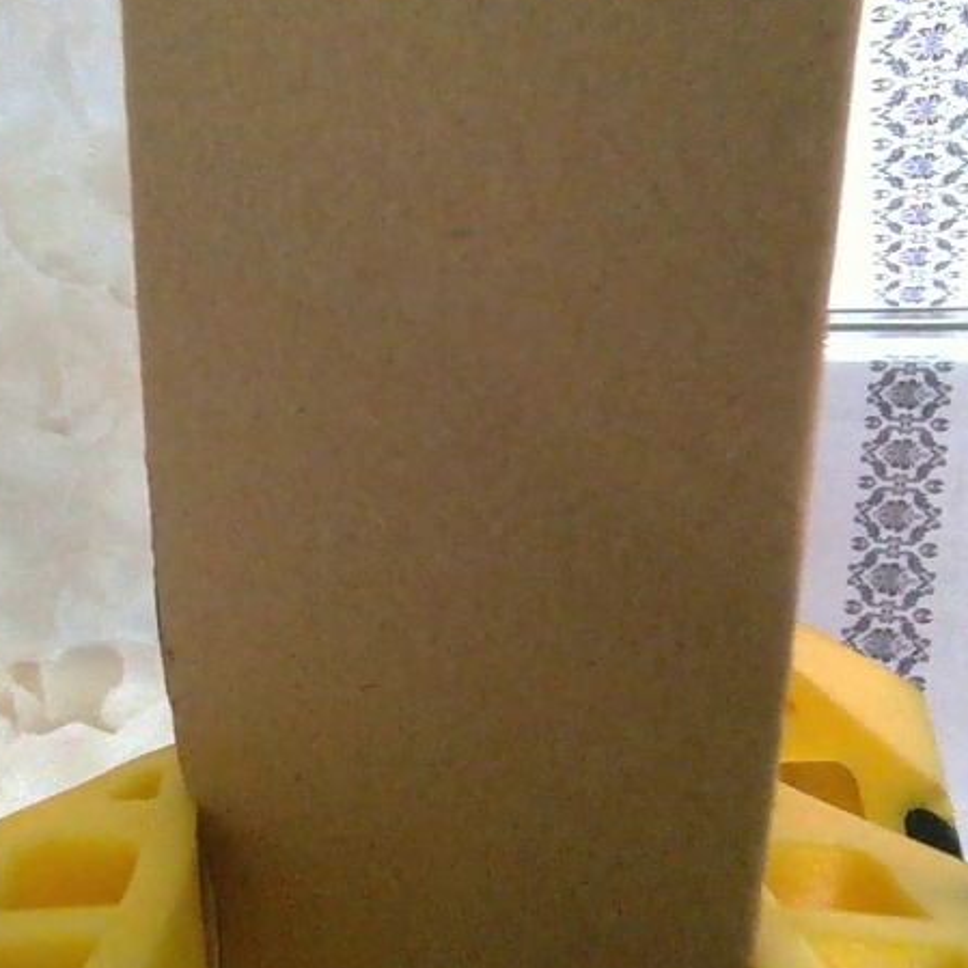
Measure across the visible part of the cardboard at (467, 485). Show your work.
Real span ≈ 4.9 cm
Endpoints: (151, 485), (803, 485)
Apparent span = 803 - 151 = 652 px
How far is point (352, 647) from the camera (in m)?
0.066
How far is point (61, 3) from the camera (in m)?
0.226
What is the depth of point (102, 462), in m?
0.251
